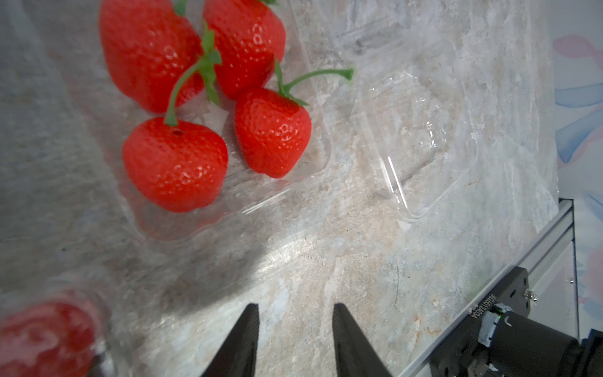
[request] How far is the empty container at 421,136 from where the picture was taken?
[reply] 7.6 inches
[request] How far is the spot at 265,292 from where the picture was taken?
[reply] 5.4 inches
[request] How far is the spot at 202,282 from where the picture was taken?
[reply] 4.7 inches
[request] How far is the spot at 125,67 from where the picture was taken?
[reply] 3.2 inches
